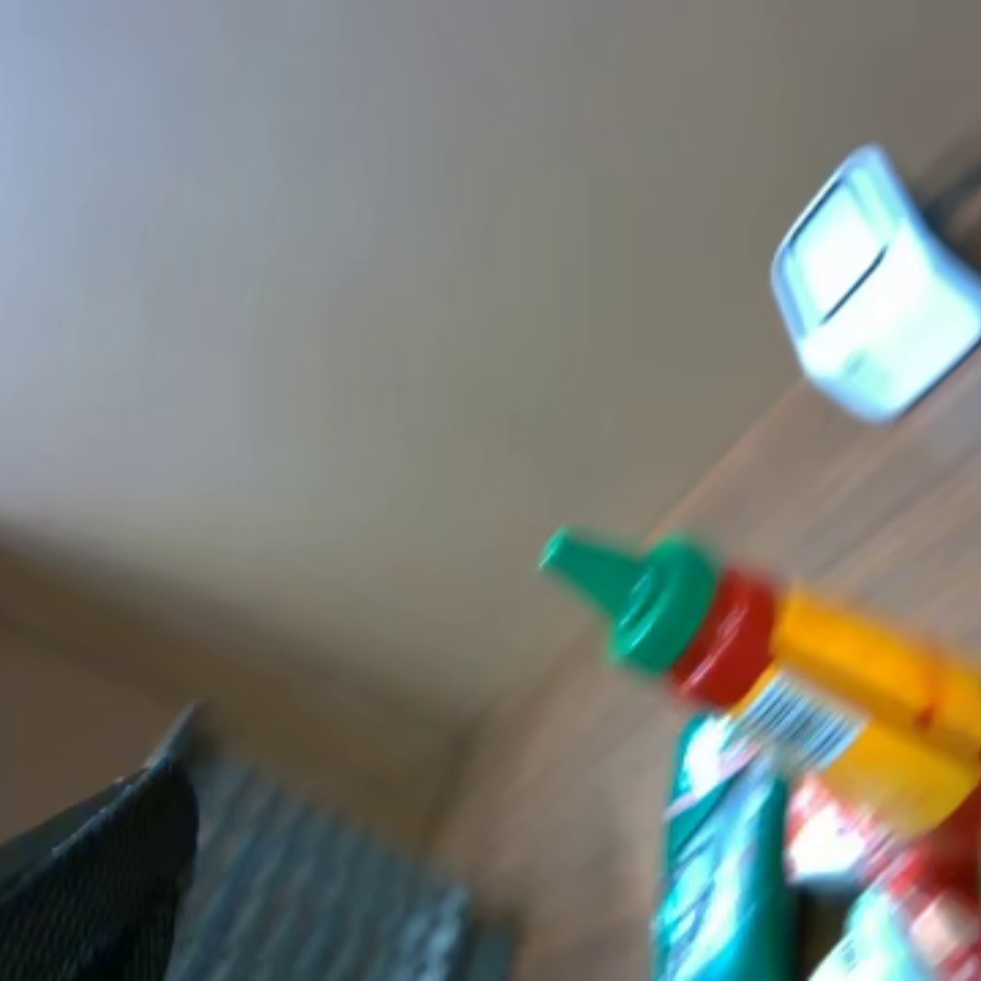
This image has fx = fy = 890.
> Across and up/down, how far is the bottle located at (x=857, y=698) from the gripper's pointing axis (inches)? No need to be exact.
Right 2 inches; down 3 inches.
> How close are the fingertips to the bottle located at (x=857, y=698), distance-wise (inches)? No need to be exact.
6 inches.
